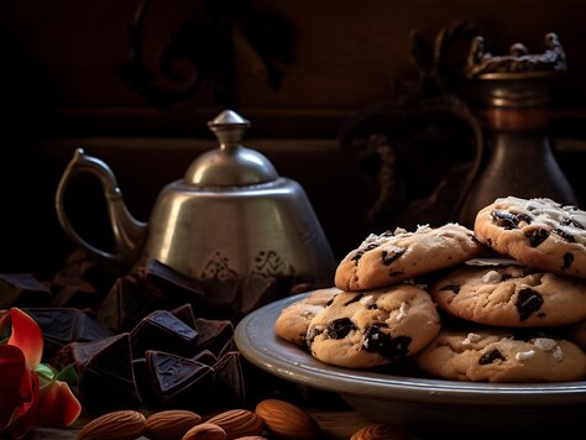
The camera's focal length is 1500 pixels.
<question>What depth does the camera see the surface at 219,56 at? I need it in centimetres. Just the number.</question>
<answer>95.2</answer>
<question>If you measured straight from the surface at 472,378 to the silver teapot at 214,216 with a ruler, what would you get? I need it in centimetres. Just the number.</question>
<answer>22.9</answer>
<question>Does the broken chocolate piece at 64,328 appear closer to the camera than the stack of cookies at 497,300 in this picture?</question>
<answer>No.</answer>
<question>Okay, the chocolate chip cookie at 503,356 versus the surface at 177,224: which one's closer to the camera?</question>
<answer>chocolate chip cookie at 503,356</answer>
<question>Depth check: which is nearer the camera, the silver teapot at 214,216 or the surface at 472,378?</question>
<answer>surface at 472,378</answer>
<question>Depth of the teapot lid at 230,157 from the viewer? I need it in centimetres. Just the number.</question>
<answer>80.1</answer>
